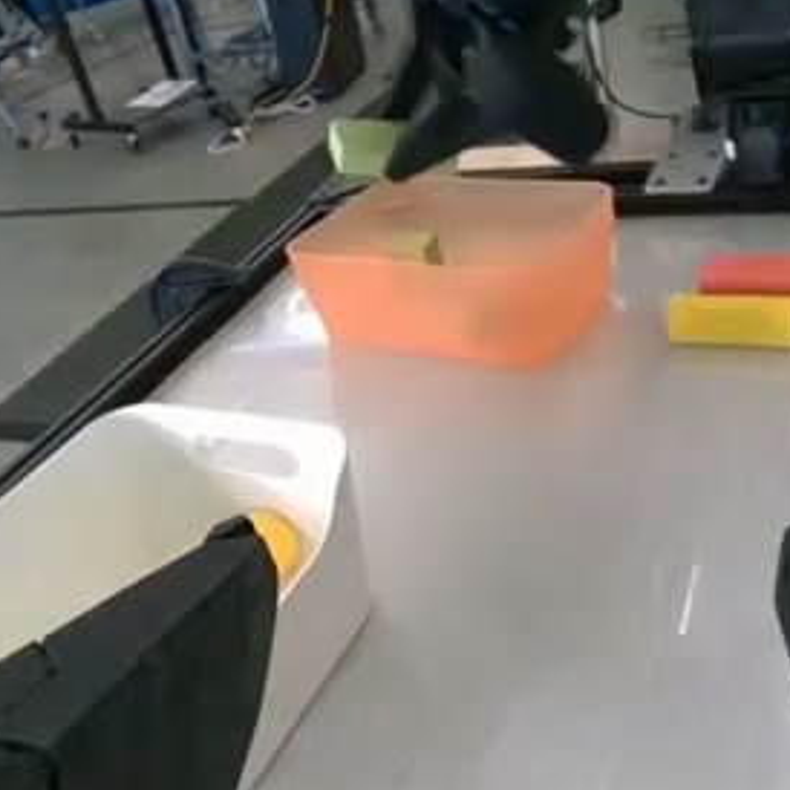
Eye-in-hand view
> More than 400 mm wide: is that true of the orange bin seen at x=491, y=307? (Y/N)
N
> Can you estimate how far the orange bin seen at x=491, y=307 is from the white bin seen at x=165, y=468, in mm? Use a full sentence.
In the real scene, the white bin seen at x=165, y=468 and the orange bin seen at x=491, y=307 are separated by 215 mm, point to point.
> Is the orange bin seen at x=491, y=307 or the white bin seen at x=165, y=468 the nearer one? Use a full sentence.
Measured from the camera, the closer of the orange bin seen at x=491, y=307 and the white bin seen at x=165, y=468 is the white bin.
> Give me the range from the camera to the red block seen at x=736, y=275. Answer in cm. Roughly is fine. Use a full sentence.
In this image, the depth of the red block seen at x=736, y=275 is roughly 56 cm.
